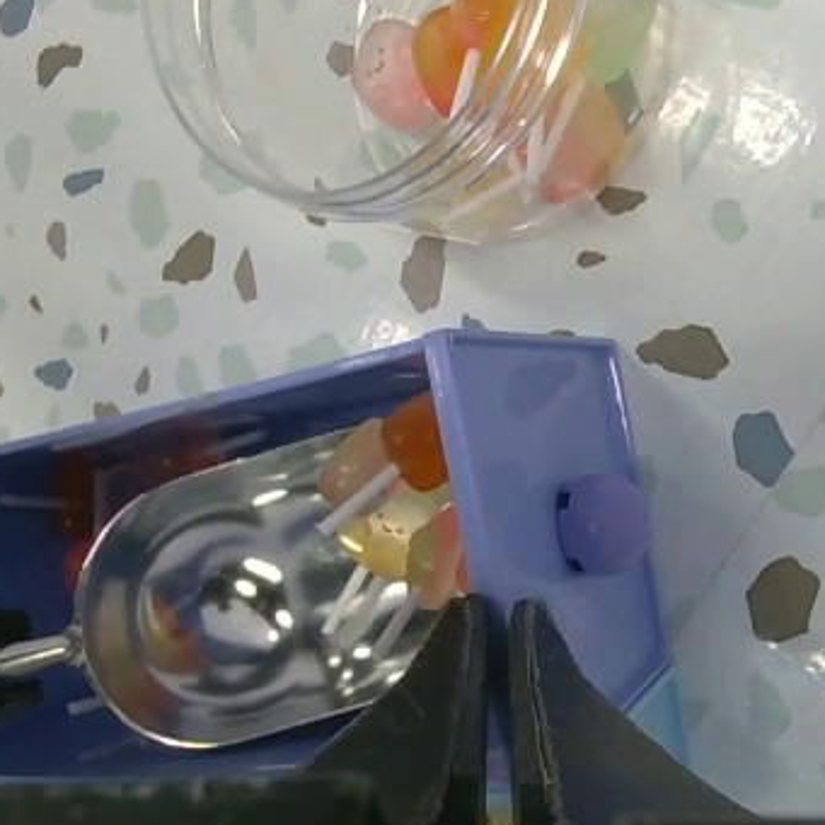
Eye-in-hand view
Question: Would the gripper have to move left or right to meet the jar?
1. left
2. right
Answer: 1. left

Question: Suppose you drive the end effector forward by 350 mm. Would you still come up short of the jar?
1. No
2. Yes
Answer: 1. No

